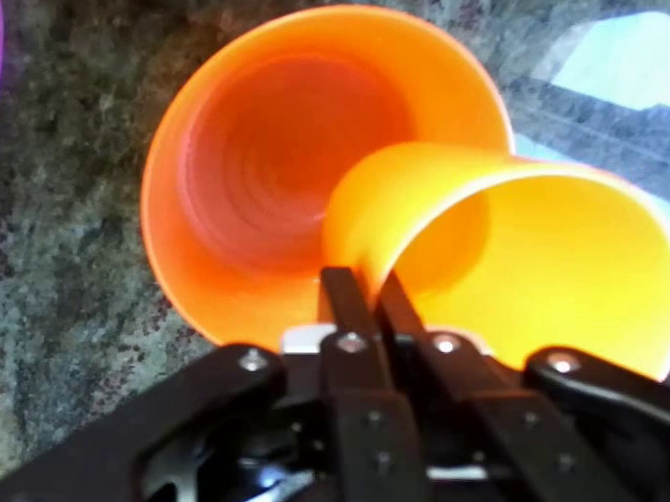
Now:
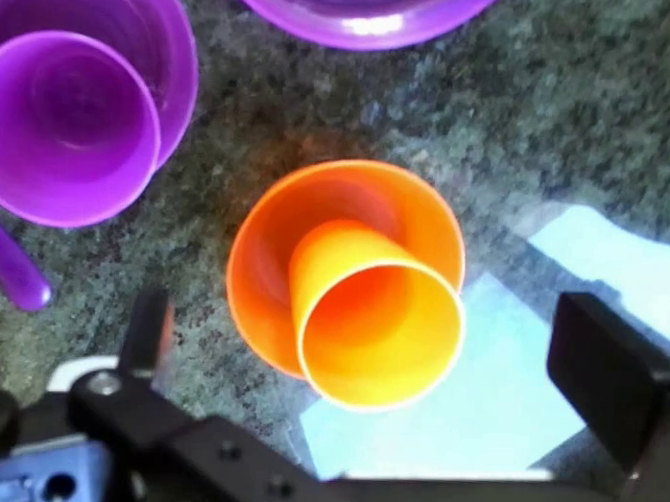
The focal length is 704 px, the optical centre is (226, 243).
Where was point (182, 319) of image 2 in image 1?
[132, 326]
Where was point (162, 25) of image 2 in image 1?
out of view
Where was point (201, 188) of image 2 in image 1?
[91, 136]
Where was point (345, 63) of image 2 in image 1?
out of view
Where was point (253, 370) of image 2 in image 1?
hidden
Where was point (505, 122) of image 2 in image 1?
out of view
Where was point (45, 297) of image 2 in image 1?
out of view
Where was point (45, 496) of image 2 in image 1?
on the gripper
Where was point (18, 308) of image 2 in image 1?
out of view
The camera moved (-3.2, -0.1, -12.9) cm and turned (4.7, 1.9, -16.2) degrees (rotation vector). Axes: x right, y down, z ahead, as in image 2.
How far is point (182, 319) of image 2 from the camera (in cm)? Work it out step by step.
In image 1: (132, 326)
Lens distortion: small
Corrected for the turn = (132, 326) rotated by (-4.7, -1.9, 16.2) degrees = (79, 352)
Disparity in x = 79 − 182 = -103 px
Pixels from centre = 79 − 226 = -147 px
Depth = (focal length × move right − pixels from centre × move ahead) ÷ disparity = (704 × (-3.2) − (-147) × (-12.9)) ÷ (-103) = (-2252.8 − 1896.3) ÷ (-103) = -4149.1 ÷ (-103) = 40.3 cm
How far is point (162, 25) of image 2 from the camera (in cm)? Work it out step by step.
In image 1: out of view, so can't triangulate
Depth ≈ 34.1 cm
